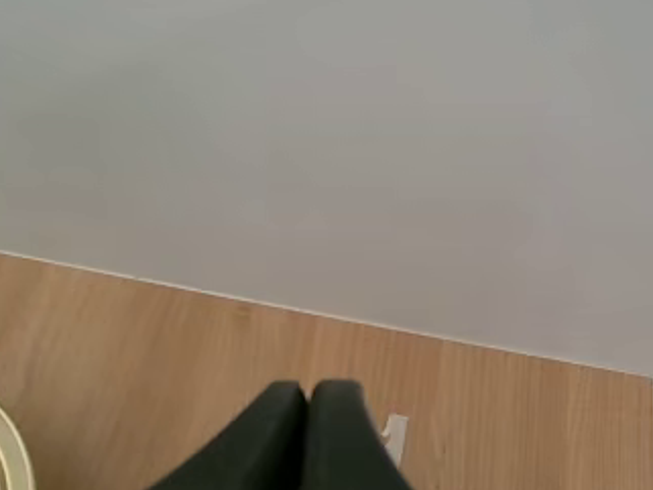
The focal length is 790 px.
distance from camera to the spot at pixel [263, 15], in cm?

About 33.7 centimetres.

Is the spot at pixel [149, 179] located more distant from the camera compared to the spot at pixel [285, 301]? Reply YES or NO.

NO.

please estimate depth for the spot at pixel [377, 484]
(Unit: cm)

About 8.5 centimetres.

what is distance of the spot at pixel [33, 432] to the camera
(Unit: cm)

About 48.3 centimetres.

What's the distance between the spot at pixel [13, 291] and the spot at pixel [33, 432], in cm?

About 10.3 centimetres.

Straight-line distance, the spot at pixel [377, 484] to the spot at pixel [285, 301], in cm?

About 44.3 centimetres.

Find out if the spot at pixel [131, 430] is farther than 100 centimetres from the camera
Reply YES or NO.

NO.

